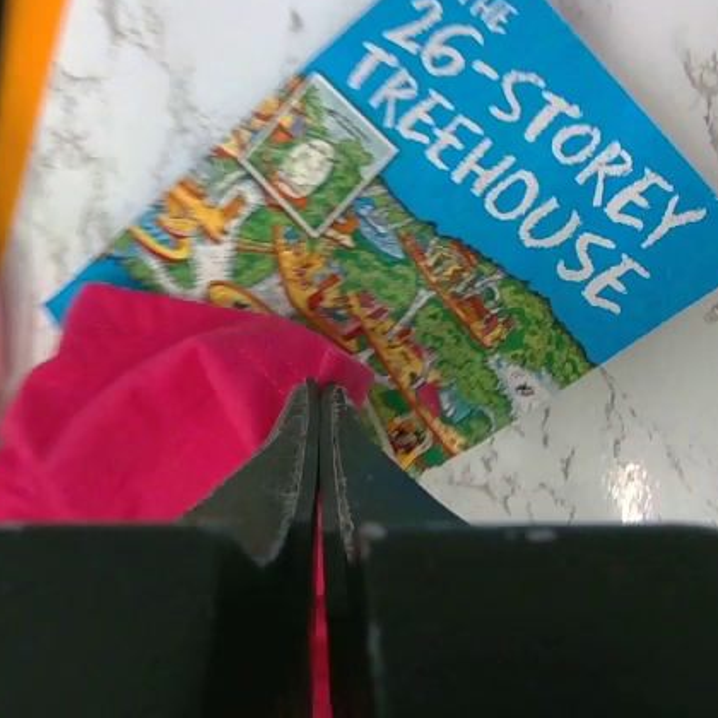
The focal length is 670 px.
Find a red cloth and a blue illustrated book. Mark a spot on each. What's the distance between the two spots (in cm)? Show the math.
Red cloth: pixel (159, 392), depth ≈ 21.5 cm
Blue illustrated book: pixel (453, 197), depth ≈ 20.1 cm
Gap in the image plane ≈ 11.0 cm
Depth gap = 21.5 − 20.1 = 1.4 cm
Straight-line distance = √(gap in the image plane² + depth gap²) = √(11.0² + 1.4²) = 11.1 cm
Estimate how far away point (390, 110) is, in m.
0.207
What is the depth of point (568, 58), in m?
0.189
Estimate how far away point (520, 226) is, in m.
0.194
